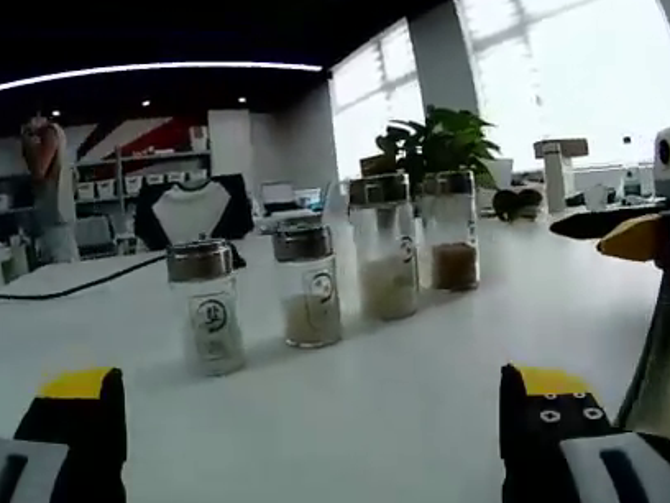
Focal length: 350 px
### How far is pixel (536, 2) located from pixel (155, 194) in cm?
In the real scene, pixel (536, 2) and pixel (155, 194) are separated by 278 centimeters, point to point.

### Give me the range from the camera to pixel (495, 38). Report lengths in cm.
The image puts pixel (495, 38) at a depth of 217 centimeters.

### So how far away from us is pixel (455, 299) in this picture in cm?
The range from the camera to pixel (455, 299) is 33 centimeters.

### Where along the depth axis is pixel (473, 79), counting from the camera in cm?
Along the camera's viewing axis, pixel (473, 79) is 242 centimeters out.

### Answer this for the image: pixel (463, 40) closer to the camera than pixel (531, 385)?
no

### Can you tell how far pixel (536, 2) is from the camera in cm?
In camera coordinates, pixel (536, 2) has a depth of 174 centimeters.

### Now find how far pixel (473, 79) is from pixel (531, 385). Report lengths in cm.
Going straight from pixel (531, 385) to pixel (473, 79) covers 294 centimeters.

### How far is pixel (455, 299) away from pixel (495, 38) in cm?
The real-world distance between pixel (455, 299) and pixel (495, 38) is approximately 277 centimeters.

